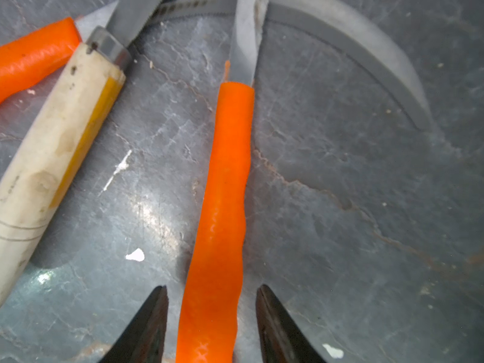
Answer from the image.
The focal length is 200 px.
> From the camera's view, the space between the orange handle seen at (x=208, y=322) and the wooden handle seen at (x=28, y=194) lies on which side of the orange handle seen at (x=208, y=322), left or right?
left
> Where should a highlight box go to cover the wooden handle seen at (x=28, y=194), left or right?
left
